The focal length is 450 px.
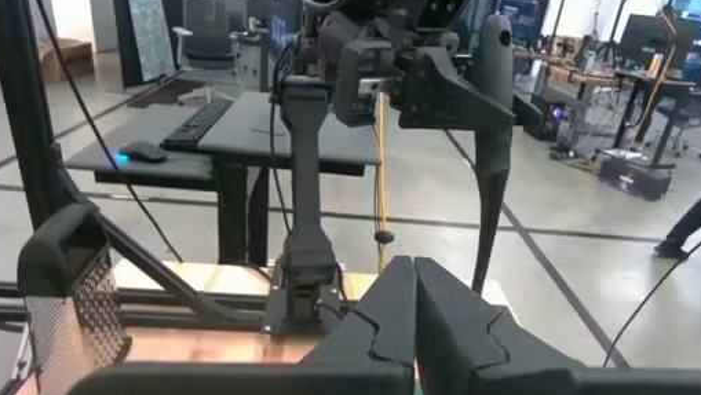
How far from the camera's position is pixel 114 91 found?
4.758 m

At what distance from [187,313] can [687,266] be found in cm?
321.3

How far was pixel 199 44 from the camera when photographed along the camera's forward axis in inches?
182.56

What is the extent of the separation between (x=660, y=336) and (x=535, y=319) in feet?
2.077

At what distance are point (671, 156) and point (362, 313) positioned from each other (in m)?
5.843

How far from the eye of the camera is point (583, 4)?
17.271 feet

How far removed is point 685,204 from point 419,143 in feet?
8.057

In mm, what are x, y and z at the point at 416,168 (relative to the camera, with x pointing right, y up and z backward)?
(592, 257, -3936)

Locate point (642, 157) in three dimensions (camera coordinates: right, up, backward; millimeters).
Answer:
(2840, 389, -4144)

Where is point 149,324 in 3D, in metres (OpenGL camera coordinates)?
(-0.318, -0.202, -0.723)

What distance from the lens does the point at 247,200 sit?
1199mm

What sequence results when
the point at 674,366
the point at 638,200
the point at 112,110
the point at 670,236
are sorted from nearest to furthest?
the point at 674,366 → the point at 670,236 → the point at 638,200 → the point at 112,110

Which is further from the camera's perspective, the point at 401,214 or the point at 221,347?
the point at 401,214

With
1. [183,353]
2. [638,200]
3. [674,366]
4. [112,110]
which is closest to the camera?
[183,353]

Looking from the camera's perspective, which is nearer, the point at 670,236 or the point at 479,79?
the point at 479,79

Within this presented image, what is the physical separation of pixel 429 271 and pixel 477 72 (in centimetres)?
26.8

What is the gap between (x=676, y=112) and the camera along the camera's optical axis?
4.094 metres

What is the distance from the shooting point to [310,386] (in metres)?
0.035

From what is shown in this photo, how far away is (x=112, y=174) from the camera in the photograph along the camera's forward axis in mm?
1097

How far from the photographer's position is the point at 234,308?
76.8 centimetres

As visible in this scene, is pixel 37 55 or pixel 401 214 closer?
pixel 37 55

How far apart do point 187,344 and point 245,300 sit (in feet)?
0.389

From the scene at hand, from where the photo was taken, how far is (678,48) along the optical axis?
372.9cm
